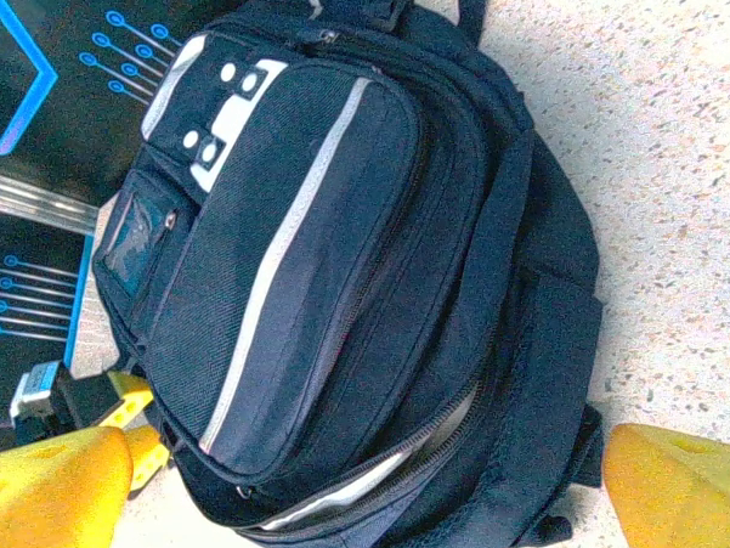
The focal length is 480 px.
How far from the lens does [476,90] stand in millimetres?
244

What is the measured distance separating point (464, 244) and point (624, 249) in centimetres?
7.3

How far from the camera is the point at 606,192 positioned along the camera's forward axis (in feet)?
0.74

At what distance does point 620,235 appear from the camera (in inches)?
8.58

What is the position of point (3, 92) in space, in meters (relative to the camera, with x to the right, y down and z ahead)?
(-0.438, -0.219, 0.565)

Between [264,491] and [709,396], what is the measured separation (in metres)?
0.20

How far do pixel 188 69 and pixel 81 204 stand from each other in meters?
0.48

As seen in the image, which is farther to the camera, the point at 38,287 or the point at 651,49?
the point at 38,287

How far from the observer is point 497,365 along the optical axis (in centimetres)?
20.0

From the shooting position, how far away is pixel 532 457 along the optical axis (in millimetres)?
183

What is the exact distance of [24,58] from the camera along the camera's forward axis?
52.3 cm

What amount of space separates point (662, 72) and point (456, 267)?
0.14 metres

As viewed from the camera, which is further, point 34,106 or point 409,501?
point 34,106

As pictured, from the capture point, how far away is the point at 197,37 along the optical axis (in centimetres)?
43.5

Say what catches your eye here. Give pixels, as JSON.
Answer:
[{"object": "student bag", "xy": [332, 258]}]

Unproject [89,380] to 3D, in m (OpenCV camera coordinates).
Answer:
(-0.221, 0.086, 0.375)

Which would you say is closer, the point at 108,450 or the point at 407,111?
the point at 108,450

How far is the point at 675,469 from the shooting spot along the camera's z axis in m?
0.07
